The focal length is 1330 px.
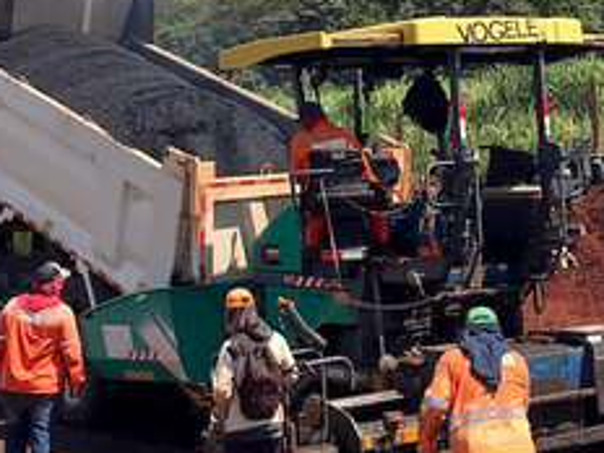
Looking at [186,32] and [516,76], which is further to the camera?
[186,32]

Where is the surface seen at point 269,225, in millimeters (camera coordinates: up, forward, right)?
(11, 9753, -233)

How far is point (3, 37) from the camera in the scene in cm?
1275

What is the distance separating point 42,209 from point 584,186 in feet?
15.9

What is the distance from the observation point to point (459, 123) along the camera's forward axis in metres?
8.44

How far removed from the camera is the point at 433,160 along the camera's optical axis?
27.9ft

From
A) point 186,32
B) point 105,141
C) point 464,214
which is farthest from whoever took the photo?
point 186,32

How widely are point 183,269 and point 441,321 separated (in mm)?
1973

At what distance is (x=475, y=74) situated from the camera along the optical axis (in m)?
8.75

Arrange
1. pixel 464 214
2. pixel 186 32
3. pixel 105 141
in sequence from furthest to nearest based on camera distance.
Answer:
pixel 186 32 > pixel 105 141 > pixel 464 214

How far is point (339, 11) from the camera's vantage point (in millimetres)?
34040

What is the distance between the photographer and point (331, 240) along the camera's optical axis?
8457 mm

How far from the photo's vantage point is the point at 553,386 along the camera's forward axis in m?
8.55

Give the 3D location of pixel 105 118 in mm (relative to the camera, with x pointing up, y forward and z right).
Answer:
(883, 10960, -1595)

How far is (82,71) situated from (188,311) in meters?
3.22

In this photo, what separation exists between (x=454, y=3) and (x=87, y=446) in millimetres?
27309

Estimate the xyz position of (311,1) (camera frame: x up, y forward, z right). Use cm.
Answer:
(569, 3352, 24)

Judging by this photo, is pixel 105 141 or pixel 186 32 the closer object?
pixel 105 141

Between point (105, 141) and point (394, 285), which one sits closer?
point (394, 285)

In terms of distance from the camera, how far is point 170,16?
1610 centimetres

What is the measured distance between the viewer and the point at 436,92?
28.5 ft

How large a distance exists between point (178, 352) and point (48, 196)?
2.36 meters

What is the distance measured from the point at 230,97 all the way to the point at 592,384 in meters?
4.81
